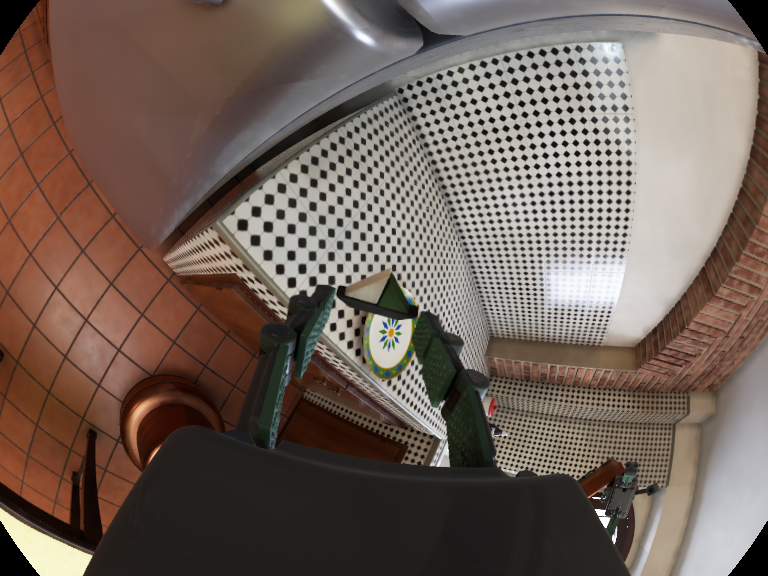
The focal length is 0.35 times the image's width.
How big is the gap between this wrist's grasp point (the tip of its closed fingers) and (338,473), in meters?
0.130

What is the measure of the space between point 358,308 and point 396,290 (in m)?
0.034

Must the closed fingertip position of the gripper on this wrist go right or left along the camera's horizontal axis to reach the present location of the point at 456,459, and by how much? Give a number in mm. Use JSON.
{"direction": "right", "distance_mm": 34}

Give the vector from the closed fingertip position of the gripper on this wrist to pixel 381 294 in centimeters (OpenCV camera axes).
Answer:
(0.4, -2.0, 1.2)

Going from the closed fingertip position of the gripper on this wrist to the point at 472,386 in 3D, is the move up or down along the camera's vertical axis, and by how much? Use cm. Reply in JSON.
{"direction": "down", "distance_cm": 1.8}

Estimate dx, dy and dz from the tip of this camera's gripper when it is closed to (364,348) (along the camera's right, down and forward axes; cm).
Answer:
(-3.7, 10.8, 41.4)

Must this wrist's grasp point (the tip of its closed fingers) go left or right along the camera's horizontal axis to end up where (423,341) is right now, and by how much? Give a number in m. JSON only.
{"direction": "right", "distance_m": 0.030}

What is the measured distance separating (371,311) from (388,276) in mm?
40

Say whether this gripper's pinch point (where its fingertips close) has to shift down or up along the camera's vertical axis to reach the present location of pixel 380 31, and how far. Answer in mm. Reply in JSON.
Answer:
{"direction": "up", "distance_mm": 149}

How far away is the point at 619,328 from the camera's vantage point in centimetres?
94.4

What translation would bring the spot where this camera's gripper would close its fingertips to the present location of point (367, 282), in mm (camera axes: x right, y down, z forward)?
(-5, -28, 3)

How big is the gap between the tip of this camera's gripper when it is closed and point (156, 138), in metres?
0.305

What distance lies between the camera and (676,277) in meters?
0.601

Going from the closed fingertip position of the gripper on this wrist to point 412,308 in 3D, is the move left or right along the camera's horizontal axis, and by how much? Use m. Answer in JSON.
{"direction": "right", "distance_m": 0.026}

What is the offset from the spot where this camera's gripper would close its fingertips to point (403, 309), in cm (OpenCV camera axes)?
(1.9, -1.0, 1.6)

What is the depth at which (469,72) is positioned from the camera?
1.781 ft

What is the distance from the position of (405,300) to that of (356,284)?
3.5 cm

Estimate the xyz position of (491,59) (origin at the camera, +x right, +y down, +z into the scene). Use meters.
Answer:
(0.279, -0.594, 0.486)

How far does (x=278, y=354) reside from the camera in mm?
92

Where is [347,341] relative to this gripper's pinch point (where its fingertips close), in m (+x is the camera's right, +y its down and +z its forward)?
(-0.072, 0.090, 0.400)
